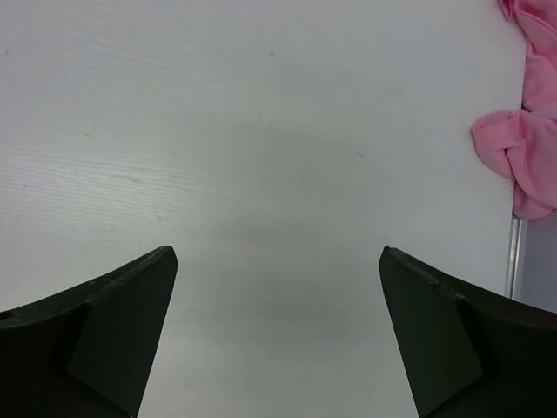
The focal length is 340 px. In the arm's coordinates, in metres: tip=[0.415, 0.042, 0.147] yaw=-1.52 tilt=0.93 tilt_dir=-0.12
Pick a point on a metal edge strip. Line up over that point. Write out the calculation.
Metal edge strip: at (515, 261)
Spot straight below the gripper: (239, 241)
Gap right in the picture ~ 0.292 m
Gap up in the picture ~ -0.027 m
Picture right, in the arm's axes = (cos(yaw), sin(yaw)) = (cos(-1.52), sin(-1.52)) = (0.051, -0.999)
Picture up, in the arm's axes = (-sin(yaw), cos(yaw)) = (0.999, 0.051)
Move = gap right * picture right + gap up * picture up = 0.292 * (0.051, -0.999) + (-0.027) * (0.999, 0.051) = (-0.012, -0.293) m
Goal = tip + move = (0.415, 0.042) + (-0.012, -0.293) = (0.403, -0.251) m
Length of the move = sqrt((-0.012)**2 + (-0.293)**2) = 0.293 m
Already lined up (within 0.02 m)? 0.293 >= 0.02, so no
